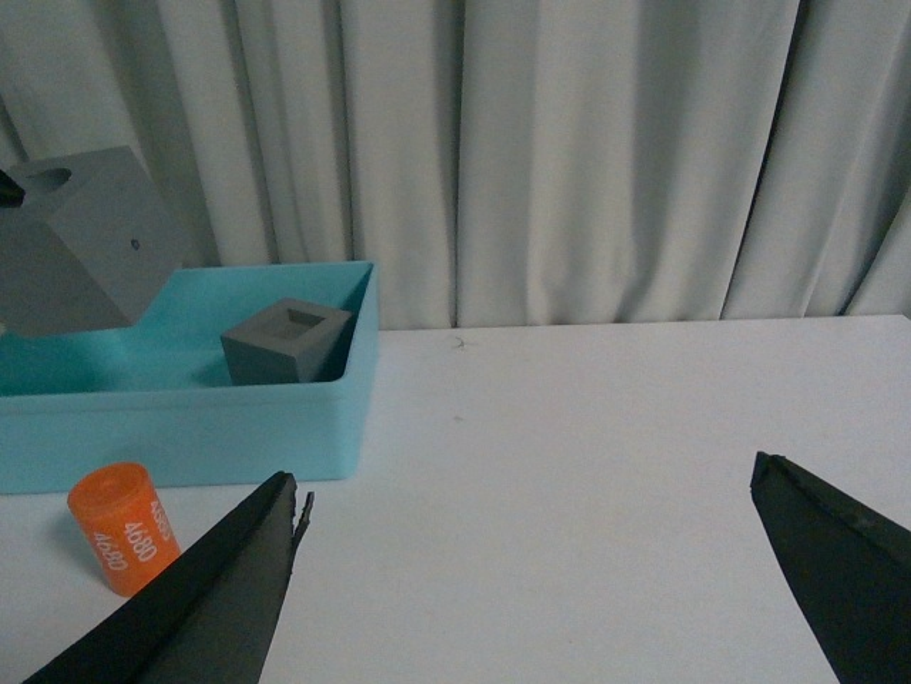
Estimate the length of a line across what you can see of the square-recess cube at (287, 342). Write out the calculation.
True size ~ 10.5 cm
Edge pixels: (222, 342), (339, 342)
Size in the image = 339 - 222 = 117 px
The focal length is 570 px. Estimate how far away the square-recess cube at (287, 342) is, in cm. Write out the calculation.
Distance = focal length * true size / size in the image = 570 * 10.5 / 117 = 51.2 cm
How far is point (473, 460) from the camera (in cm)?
49.2
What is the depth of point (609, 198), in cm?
60.7
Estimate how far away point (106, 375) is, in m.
0.613
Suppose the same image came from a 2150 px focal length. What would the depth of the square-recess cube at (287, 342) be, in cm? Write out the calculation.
Distance = focal length * true size / size in the image = 2150 * 10.5 / 117 = 192.9 cm
